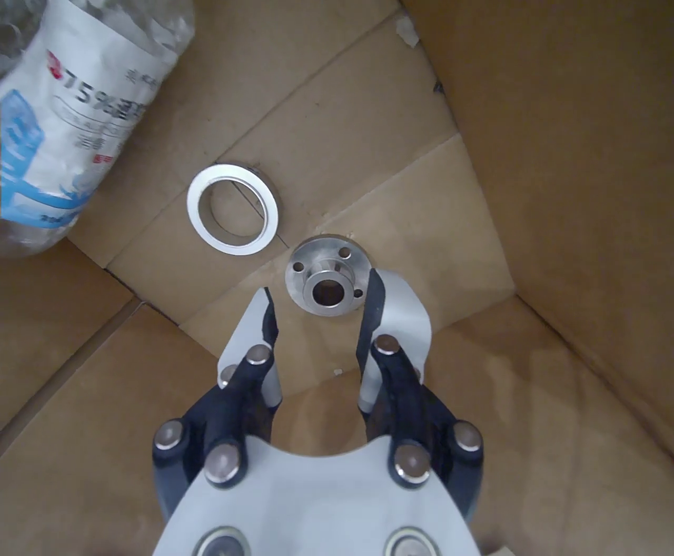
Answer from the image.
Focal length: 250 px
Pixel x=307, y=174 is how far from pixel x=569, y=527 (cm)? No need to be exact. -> 19cm
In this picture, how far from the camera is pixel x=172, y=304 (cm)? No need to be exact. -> 19cm
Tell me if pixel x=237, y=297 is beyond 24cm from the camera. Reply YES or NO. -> NO
